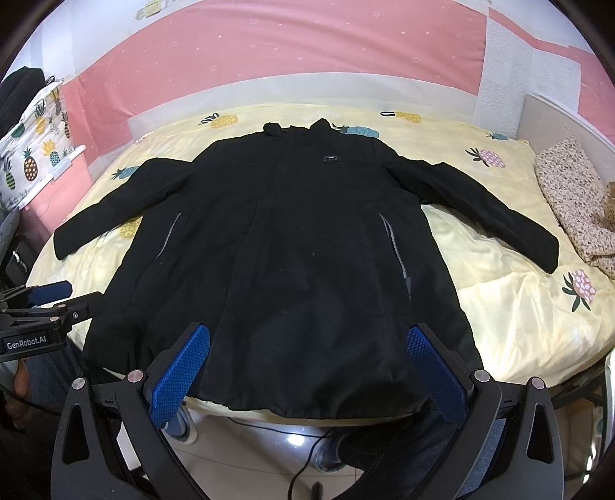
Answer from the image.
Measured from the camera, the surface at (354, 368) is 195 mm away.
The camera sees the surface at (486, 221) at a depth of 330 mm.
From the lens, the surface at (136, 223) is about 418 mm away.
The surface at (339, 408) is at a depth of 181 mm.
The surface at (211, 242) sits 314 mm from the camera.
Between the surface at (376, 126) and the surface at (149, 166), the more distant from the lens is the surface at (376, 126).
